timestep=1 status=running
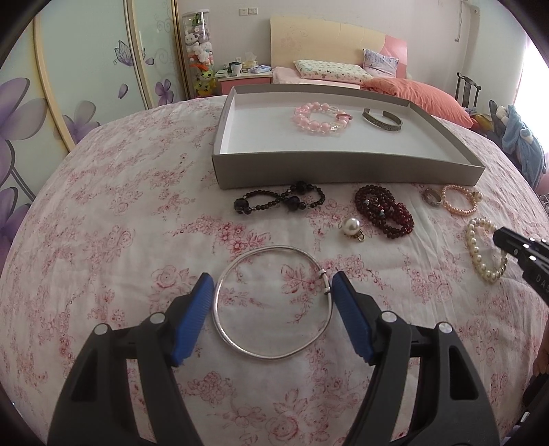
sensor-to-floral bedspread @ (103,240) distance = 0.139 meters
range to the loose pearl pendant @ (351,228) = 0.138 meters
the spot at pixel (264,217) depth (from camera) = 0.154 meters
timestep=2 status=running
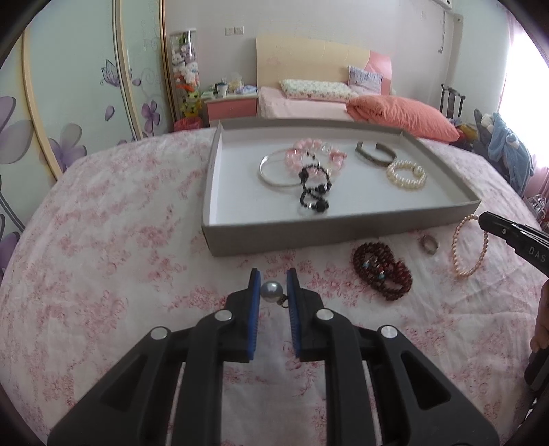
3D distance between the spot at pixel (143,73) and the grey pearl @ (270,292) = 1.795 meters
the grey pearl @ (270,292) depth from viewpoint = 0.114 meters
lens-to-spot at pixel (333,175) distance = 0.237 meters
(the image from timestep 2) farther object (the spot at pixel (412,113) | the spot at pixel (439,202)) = the spot at pixel (412,113)
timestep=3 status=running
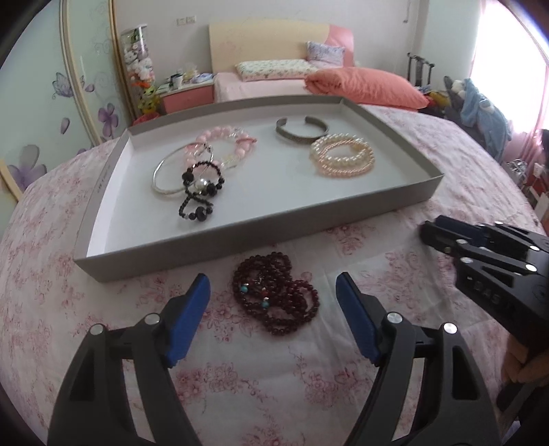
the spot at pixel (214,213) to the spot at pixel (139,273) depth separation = 0.039 meters
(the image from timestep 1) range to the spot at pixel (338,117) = 0.248 meters
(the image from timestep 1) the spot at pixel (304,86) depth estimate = 0.278 meters
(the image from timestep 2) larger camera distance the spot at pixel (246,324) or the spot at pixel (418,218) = the spot at pixel (418,218)
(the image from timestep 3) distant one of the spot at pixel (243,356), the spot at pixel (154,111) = the spot at pixel (154,111)
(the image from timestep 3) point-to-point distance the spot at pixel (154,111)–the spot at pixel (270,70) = 1.092 meters
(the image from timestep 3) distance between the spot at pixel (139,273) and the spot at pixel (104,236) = 0.061 meters
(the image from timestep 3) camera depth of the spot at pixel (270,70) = 1.348 meters
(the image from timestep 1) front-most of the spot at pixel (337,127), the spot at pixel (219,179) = the spot at pixel (219,179)
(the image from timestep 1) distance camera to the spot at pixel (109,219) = 0.154 meters
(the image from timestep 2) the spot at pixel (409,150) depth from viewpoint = 0.300 meters
